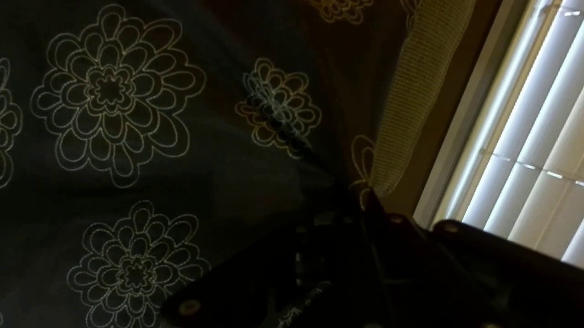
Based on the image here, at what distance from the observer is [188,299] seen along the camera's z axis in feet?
0.28

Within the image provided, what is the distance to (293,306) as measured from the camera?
11.5cm
